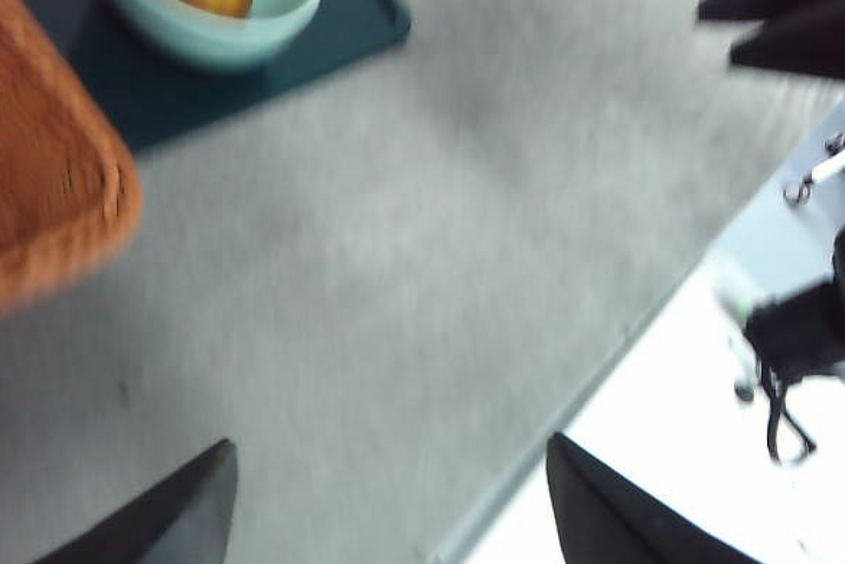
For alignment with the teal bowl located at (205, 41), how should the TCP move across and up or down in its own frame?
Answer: 3.8 inches to the left, 3.0 inches up.
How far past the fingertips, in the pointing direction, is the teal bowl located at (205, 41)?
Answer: 9.9 inches.
